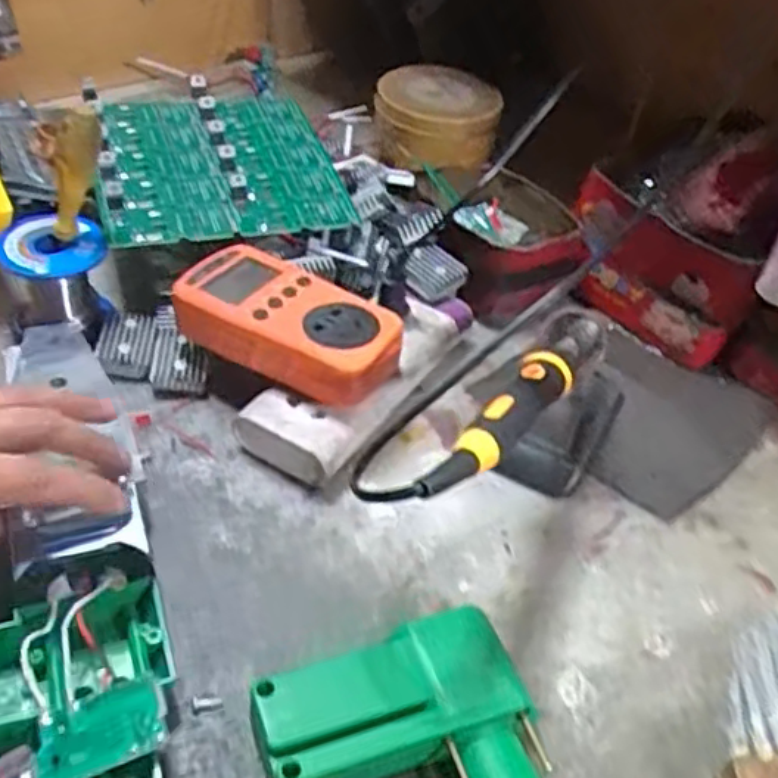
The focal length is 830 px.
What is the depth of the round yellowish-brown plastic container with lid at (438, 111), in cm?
66.7
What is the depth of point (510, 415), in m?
0.369
